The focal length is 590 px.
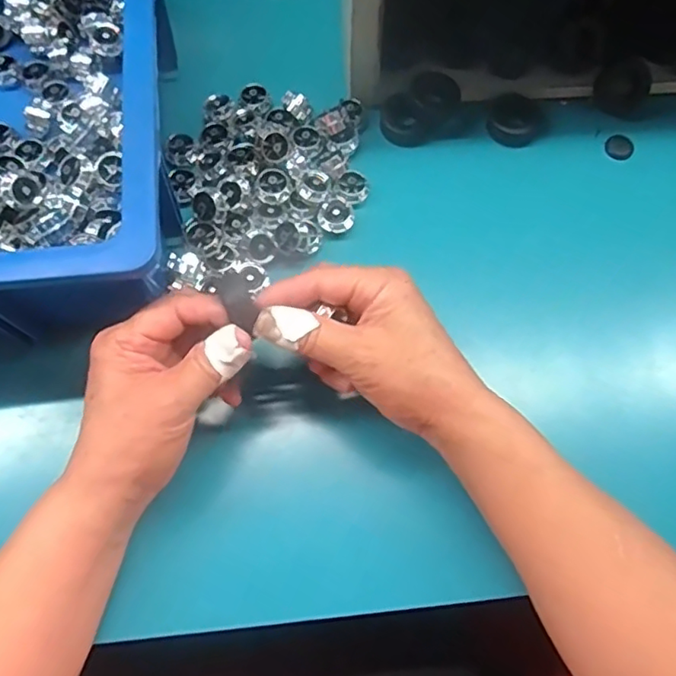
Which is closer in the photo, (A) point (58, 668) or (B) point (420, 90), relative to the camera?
(A) point (58, 668)

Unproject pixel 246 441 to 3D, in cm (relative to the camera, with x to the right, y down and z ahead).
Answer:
(-5.9, 6.6, 37.9)

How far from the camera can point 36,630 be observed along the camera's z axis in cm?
29.0

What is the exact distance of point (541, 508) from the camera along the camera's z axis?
0.294 metres

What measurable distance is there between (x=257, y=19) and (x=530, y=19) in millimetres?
238

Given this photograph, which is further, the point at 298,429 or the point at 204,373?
the point at 298,429

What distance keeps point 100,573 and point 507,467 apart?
0.218 metres

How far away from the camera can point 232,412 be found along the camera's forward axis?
1.246ft

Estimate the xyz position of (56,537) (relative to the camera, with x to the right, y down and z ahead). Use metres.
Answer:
(-0.140, 0.099, 0.295)

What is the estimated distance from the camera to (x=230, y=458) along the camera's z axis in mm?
375

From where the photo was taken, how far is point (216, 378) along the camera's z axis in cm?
31.0

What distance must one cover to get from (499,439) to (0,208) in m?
0.340

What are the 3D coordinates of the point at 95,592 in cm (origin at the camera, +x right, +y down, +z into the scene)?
(-12.8, 13.4, 31.2)

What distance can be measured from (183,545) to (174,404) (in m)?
0.108

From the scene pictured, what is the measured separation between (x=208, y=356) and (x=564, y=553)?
204mm

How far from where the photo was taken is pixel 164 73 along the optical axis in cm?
46.8

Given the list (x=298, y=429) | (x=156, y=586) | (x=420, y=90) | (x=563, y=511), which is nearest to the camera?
(x=563, y=511)

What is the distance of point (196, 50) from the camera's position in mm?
538

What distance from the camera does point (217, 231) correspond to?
0.398 metres

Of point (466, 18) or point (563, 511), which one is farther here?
point (466, 18)

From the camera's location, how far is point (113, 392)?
0.990 feet

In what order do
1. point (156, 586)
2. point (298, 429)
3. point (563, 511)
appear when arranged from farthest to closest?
point (298, 429)
point (156, 586)
point (563, 511)

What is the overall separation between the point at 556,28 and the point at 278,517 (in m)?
0.417
